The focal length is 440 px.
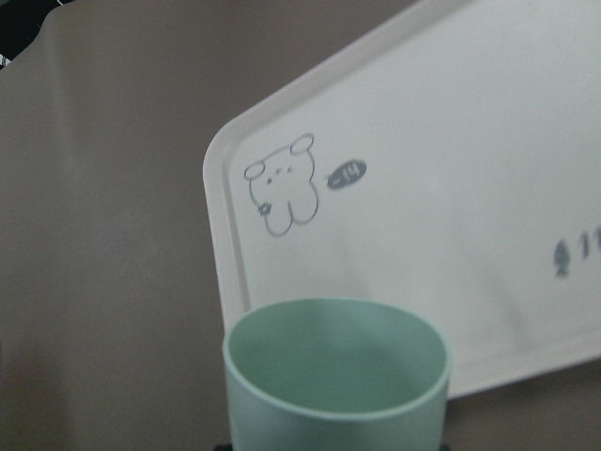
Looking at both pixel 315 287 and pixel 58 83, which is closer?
pixel 315 287

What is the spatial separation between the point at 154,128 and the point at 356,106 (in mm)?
200

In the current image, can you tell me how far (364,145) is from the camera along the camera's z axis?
274mm

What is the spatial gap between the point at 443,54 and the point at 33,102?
48.9cm

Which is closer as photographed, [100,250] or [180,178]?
[180,178]

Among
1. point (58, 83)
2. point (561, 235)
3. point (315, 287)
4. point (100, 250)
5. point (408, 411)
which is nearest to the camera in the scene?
point (408, 411)

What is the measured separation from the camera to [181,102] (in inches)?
14.77

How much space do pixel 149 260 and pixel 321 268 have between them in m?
0.17

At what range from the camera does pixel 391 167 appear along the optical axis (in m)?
0.26

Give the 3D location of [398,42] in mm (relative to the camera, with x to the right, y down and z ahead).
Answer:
(60, -114, 269)

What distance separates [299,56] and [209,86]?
3.47 inches

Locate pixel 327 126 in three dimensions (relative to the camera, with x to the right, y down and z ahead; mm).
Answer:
(17, -68, 291)

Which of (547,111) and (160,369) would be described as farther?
(160,369)

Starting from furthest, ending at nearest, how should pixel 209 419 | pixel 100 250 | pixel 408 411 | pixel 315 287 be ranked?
pixel 100 250 → pixel 209 419 → pixel 315 287 → pixel 408 411

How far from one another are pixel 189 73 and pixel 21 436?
38.8cm

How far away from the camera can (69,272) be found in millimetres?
430

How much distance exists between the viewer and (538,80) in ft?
0.74

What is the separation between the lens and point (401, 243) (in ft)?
0.83

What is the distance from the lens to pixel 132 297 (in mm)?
372

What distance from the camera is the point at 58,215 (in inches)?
17.97

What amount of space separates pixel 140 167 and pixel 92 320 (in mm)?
146

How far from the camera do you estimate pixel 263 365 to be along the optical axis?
17.5 cm

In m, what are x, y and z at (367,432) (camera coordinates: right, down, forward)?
(0.020, 0.060, 0.128)
